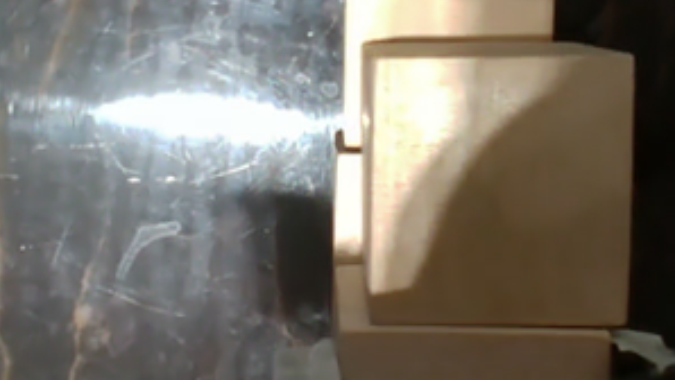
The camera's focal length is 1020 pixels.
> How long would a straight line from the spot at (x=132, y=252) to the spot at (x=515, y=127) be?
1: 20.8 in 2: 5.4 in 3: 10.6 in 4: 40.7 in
2
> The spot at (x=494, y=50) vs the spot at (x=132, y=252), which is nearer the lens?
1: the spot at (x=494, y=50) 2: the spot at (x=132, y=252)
1
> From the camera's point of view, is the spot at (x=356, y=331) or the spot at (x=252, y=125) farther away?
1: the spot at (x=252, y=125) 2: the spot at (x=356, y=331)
1
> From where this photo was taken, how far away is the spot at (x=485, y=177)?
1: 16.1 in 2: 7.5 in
2
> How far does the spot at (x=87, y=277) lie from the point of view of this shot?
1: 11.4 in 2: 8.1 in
1
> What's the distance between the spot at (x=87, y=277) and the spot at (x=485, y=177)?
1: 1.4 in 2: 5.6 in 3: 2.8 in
2
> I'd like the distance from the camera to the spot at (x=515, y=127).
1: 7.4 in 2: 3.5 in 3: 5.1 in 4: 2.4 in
1
